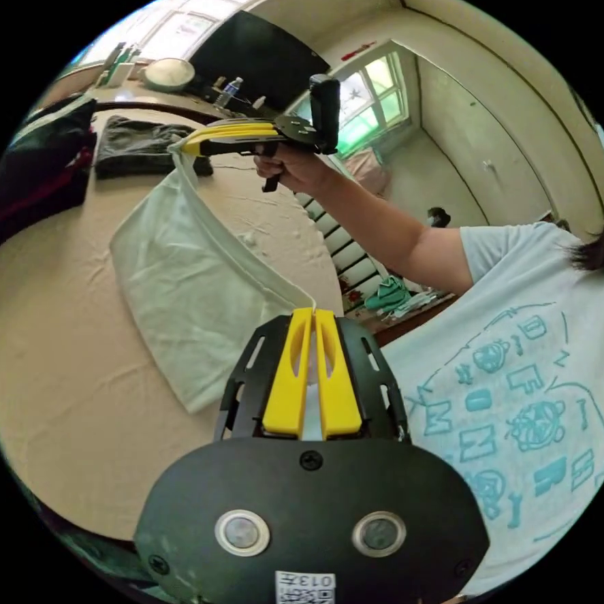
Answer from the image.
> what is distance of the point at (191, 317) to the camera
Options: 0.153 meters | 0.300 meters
0.300 meters
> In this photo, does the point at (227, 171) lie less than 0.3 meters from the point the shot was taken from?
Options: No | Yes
No
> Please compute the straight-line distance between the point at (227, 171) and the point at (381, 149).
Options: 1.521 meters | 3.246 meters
3.246 meters
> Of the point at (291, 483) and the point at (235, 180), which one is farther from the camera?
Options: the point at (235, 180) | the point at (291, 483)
the point at (235, 180)
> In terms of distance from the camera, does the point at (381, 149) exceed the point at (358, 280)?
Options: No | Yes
Yes
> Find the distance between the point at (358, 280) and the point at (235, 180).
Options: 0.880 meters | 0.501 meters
0.880 meters
